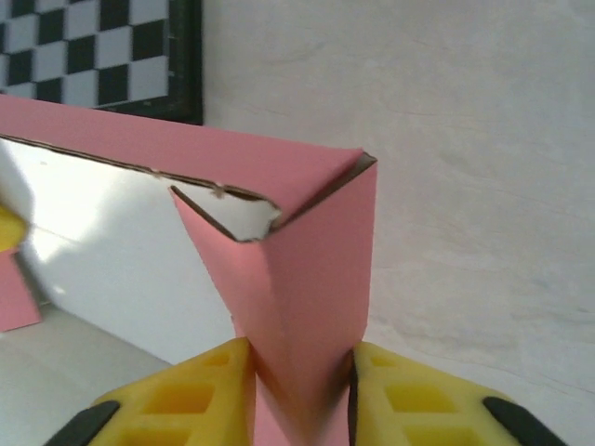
Which side of the checkered board at [125, 56] would you tap to send it away from the middle of the picture, left or right?
Right
In the picture, is moving to the checkered board at [125, 56] from the centre a move away from or towards the left edge?
Towards
